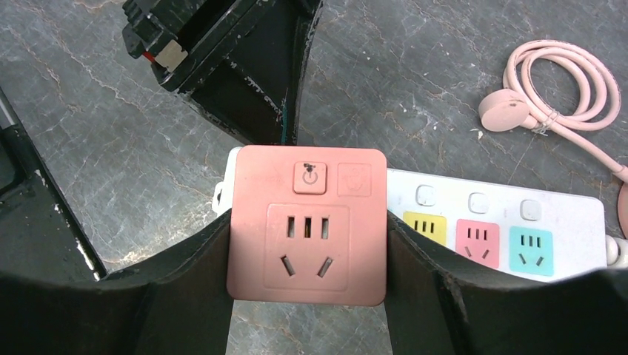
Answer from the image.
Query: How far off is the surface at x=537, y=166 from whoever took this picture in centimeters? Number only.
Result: 28.8
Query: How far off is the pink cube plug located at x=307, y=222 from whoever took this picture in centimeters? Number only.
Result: 11.9
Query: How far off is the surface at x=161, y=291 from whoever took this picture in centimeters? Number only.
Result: 6.8
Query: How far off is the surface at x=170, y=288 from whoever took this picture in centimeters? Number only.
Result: 7.2
